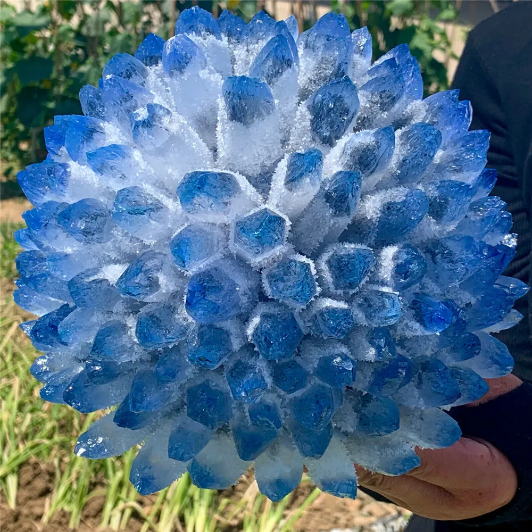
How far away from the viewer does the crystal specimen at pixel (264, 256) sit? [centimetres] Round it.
roughly 39 centimetres
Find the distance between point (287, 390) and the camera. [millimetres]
roughly 401 millimetres
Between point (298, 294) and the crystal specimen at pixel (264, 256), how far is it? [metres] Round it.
roughly 0.02 metres
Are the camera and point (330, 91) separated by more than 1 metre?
nope
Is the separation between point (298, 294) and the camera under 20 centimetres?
nope
